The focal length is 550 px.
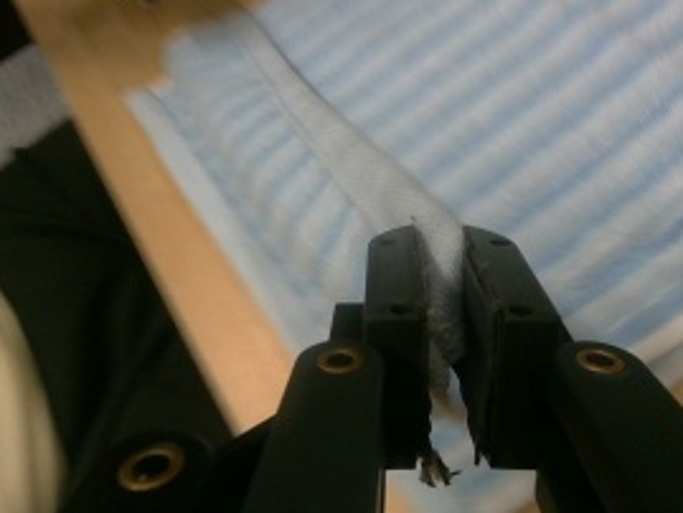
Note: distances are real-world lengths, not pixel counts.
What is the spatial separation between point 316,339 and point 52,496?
13.2 cm

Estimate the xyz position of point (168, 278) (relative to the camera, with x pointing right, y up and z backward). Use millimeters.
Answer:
(-68, -9, -226)

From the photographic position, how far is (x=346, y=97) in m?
0.25

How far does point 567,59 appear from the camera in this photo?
8.56 inches

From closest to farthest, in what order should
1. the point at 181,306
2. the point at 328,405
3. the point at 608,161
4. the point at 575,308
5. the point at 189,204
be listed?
the point at 328,405 → the point at 575,308 → the point at 608,161 → the point at 181,306 → the point at 189,204

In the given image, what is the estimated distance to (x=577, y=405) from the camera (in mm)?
63

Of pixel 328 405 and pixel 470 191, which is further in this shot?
pixel 470 191

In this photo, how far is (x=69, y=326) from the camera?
25.5 cm

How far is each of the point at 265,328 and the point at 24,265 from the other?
144 millimetres

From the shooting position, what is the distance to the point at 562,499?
0.07 metres

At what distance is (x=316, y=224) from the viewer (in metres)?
0.21

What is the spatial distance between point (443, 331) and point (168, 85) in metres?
0.25

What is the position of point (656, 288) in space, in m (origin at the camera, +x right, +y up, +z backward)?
(0.097, -0.010, -0.162)

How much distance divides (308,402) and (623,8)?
0.766 ft

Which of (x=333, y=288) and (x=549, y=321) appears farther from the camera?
(x=333, y=288)

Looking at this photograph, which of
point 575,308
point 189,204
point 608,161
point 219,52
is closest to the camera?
point 575,308

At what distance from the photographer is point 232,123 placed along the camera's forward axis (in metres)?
0.26

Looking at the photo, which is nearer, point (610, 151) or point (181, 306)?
point (610, 151)

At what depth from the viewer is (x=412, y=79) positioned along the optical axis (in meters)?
0.24

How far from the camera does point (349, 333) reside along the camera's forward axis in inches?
3.45

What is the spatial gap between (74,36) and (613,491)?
378mm

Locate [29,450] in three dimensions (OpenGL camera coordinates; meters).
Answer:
(-0.125, -0.078, -0.231)

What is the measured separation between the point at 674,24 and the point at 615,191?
0.09 m
